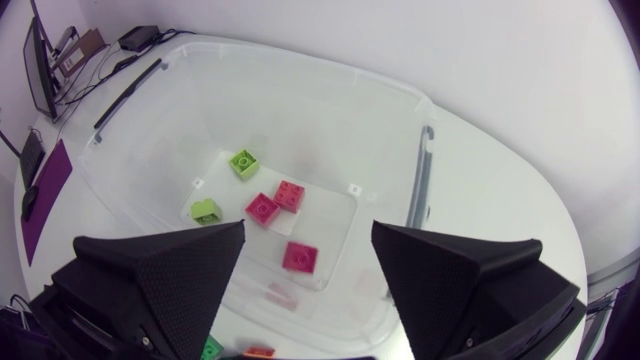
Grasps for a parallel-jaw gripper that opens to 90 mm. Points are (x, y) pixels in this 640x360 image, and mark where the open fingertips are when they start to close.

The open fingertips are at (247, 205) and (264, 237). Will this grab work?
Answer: Yes

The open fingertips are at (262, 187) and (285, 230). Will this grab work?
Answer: Yes

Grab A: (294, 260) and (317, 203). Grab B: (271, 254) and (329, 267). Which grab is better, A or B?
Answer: B

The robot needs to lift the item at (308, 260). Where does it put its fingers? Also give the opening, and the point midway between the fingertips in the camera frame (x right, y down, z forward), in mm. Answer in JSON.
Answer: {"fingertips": [[277, 253], [324, 265]], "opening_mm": 58, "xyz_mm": [-12, 110, 258]}

